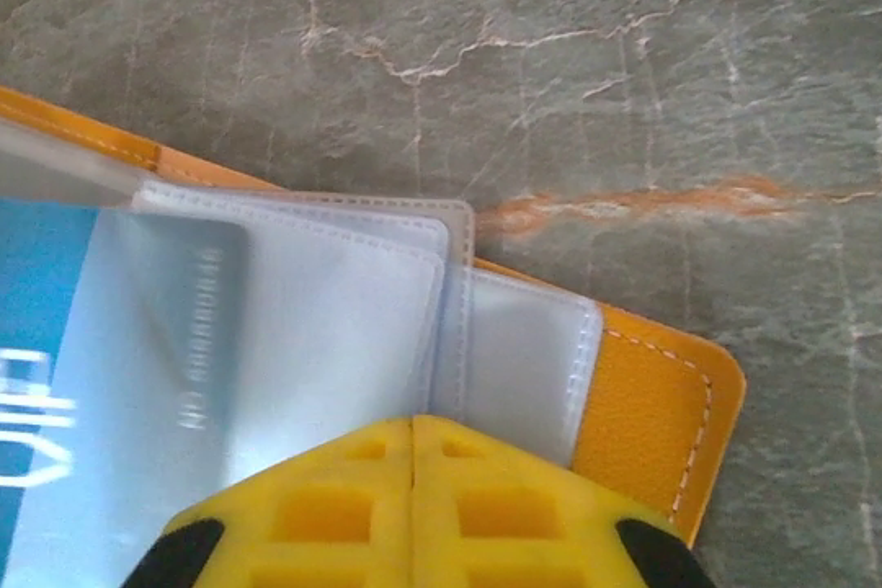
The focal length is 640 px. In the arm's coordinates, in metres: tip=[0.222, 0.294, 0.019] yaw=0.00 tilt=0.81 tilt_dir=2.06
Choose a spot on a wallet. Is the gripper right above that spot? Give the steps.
Wallet: at (667, 391)
Spot straight below the gripper: (440, 445)
Gap right in the image ≈ 0.034 m
Gap up in the image ≈ 0.008 m
Image right, in the arm's axes = (cos(yaw), sin(yaw)) = (cos(0.00), sin(0.00)) = (1.000, 0.000)
Image up, in the arm's axes = (-sin(yaw), cos(yaw)) = (0.000, 1.000)
Move = gap right × image right + gap up × image up = 0.034 × (1.000, 0.000) + 0.008 × (0.000, 1.000) = (0.034, 0.008) m
Target = tip + move = (0.222, 0.294) + (0.034, 0.008) = (0.256, 0.302) m
Distance to move = √(0.034² + 0.008²) = 0.035 m
Lined up (within 0.02 m)? 0.035 ≥ 0.02, so no
